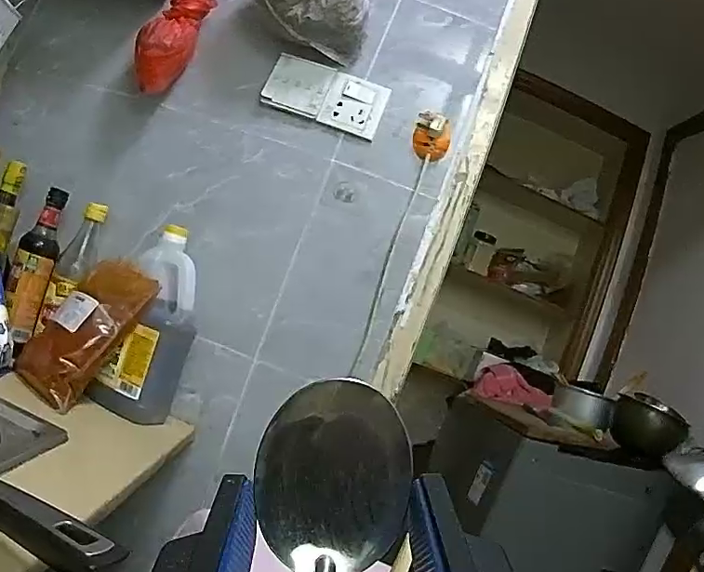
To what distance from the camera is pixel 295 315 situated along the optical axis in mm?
784

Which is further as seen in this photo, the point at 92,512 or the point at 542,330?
the point at 542,330

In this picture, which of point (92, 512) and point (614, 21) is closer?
point (92, 512)

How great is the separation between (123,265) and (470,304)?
161.8 centimetres

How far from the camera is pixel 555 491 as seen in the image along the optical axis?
114.3cm

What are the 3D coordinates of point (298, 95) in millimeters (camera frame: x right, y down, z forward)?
(-75, -274, 787)

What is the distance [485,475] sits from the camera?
121.6 centimetres

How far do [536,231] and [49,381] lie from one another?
1.934 m

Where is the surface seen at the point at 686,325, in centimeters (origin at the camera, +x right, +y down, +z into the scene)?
(98.3, 9.0, 147.0)

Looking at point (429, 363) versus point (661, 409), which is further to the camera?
point (429, 363)

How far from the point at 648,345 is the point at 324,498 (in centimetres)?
183.1

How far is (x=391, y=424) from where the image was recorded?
11.4cm

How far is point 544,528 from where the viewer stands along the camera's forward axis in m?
1.140

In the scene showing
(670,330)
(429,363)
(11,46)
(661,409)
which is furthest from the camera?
(429,363)

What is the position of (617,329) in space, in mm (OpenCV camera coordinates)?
(960, 139, 1910)

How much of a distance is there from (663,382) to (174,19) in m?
1.535

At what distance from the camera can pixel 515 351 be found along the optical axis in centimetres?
205.9

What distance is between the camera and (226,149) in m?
0.786

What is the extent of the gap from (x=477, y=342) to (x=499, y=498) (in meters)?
1.033

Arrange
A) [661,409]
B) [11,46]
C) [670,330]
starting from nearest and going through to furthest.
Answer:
[11,46] < [661,409] < [670,330]

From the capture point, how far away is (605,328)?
1979 mm

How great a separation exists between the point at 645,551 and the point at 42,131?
1556mm

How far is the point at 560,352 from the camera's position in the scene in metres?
2.087
